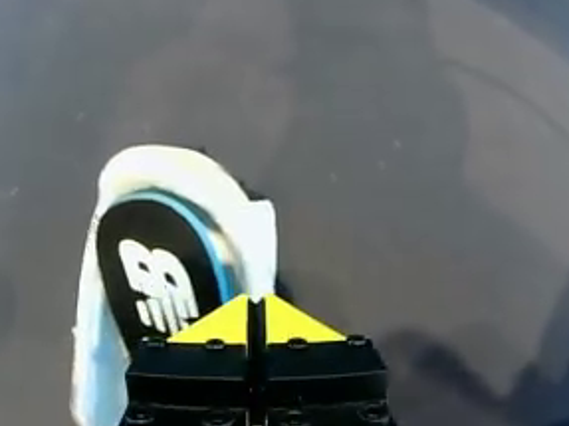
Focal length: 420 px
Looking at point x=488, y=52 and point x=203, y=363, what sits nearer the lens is point x=203, y=363.
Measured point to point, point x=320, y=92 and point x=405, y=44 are 3.3 inches apart.
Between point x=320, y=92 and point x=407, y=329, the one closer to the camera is point x=407, y=329.
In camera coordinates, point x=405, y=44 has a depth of 12.0 inches.
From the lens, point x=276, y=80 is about 11.7 inches away.
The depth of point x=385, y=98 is 11.5 inches.
